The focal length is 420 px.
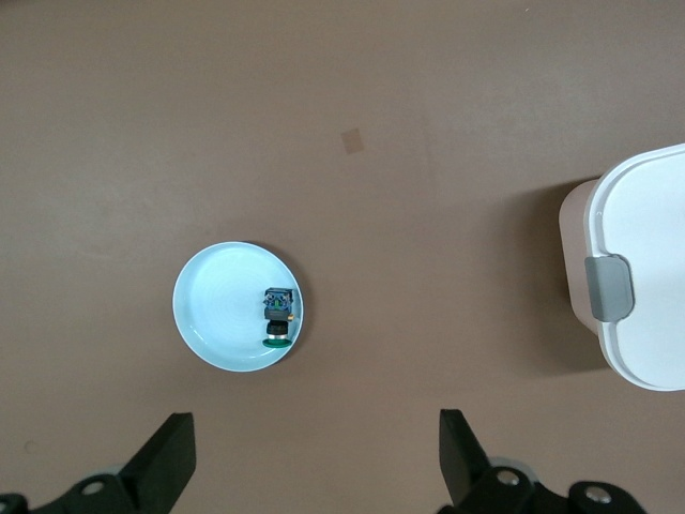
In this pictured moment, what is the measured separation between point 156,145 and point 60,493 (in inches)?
22.58

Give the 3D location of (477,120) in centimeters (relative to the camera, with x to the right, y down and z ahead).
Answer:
(16.9, -18.1, 53.0)

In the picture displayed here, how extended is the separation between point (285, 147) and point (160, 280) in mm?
263

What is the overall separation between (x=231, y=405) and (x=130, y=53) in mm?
513

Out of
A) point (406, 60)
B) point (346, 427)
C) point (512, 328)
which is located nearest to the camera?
point (406, 60)

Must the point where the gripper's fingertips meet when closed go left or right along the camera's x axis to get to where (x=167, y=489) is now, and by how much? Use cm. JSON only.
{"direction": "left", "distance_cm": 4.5}

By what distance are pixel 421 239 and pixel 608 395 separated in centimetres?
33.7

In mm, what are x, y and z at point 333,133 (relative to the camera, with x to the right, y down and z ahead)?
(-17, -169, 547)

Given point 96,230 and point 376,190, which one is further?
point 96,230

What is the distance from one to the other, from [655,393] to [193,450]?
0.637 metres

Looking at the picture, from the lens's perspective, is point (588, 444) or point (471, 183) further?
point (588, 444)

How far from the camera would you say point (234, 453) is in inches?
24.58

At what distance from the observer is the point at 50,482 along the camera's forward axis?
658 millimetres

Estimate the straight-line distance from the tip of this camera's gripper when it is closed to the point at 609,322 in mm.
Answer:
359

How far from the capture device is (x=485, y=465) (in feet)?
0.376

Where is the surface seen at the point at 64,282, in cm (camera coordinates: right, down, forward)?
(-41.6, 3.0, 60.9)

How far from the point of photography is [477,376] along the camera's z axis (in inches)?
22.69

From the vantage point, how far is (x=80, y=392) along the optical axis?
632mm

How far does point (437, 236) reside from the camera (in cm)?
55.4

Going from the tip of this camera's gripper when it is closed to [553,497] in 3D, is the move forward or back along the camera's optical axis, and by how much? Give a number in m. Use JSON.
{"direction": "back", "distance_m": 0.061}

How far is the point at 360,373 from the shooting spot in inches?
23.23

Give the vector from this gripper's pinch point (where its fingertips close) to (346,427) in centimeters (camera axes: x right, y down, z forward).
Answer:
(1.1, 18.0, 43.9)

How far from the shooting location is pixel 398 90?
53.3 cm

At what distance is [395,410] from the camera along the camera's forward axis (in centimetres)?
59.3

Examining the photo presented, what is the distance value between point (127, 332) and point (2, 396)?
0.788ft

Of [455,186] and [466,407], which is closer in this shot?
[455,186]

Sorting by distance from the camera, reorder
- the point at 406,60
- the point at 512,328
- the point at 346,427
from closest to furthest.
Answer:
the point at 406,60, the point at 512,328, the point at 346,427
